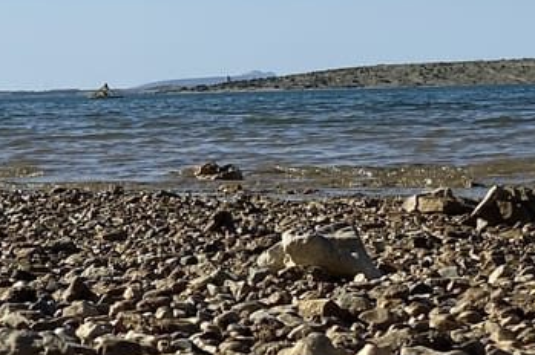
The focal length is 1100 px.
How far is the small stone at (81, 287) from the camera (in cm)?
596.1
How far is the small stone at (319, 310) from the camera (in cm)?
517.2
